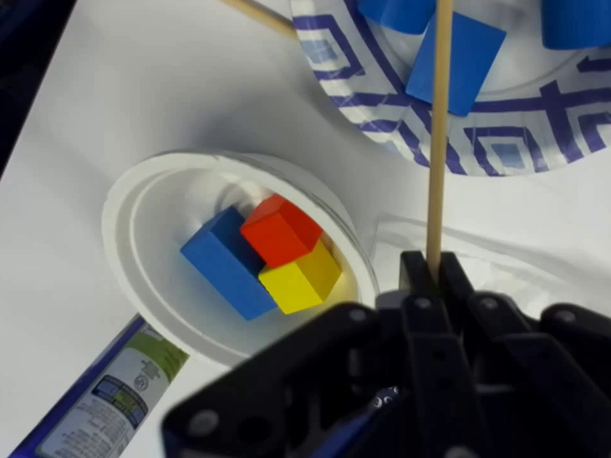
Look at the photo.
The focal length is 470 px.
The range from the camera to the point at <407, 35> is 205 mm.
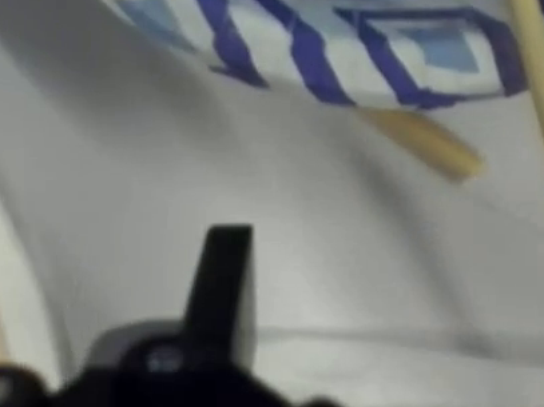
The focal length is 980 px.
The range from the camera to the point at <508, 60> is 167 mm.
